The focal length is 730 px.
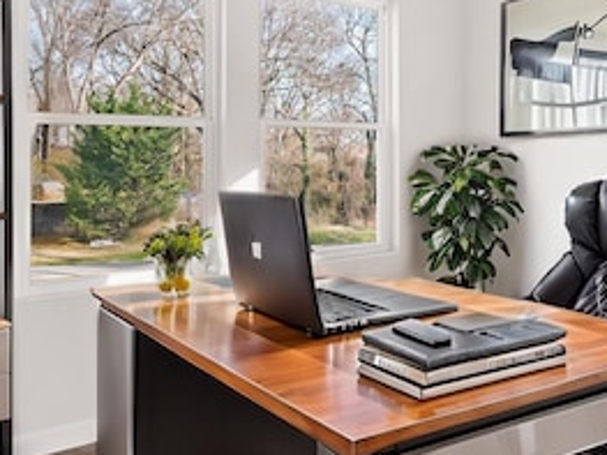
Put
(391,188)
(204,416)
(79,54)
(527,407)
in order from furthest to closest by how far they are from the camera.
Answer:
1. (391,188)
2. (79,54)
3. (204,416)
4. (527,407)

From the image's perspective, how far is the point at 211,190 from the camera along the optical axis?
3.53 m

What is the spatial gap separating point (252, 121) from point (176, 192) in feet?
1.65

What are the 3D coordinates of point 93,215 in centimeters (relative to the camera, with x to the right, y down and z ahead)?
(-91, -6, 326)

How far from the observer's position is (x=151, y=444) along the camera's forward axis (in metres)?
2.25

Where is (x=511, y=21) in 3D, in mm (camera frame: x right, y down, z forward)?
(1176, -1160, 3940)

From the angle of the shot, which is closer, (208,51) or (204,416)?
(204,416)

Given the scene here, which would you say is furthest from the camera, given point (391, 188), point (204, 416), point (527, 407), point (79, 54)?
point (391, 188)

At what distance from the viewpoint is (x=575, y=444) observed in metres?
1.44

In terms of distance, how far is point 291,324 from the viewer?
5.88ft

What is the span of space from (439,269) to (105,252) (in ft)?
6.05

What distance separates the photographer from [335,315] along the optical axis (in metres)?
1.83

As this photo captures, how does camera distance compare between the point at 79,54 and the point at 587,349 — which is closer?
the point at 587,349

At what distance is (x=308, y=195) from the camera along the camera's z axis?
3.86 metres

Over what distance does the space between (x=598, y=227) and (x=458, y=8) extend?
7.07ft

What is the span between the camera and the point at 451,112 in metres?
4.27

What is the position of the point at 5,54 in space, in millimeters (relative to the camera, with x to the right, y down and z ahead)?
(-1055, -622, 2597)

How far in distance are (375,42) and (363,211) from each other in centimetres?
96

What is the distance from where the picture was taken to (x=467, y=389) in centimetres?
132

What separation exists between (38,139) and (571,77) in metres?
2.58

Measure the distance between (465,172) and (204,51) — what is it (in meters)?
1.52

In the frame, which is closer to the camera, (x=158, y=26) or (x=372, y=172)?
(x=158, y=26)

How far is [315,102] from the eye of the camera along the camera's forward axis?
384 cm
